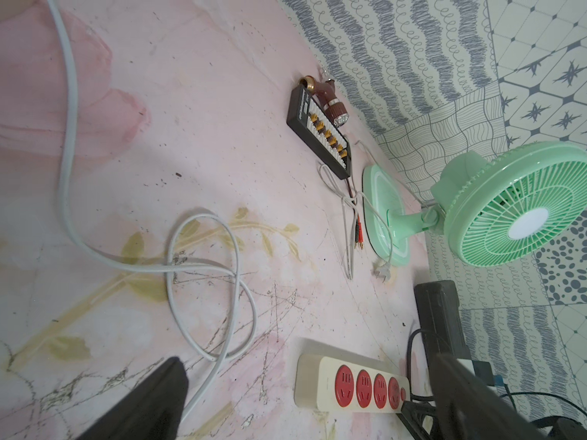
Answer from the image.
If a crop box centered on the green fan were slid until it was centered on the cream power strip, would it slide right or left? Left.
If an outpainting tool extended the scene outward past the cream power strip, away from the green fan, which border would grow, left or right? Left.
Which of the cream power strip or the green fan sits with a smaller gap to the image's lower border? The cream power strip.
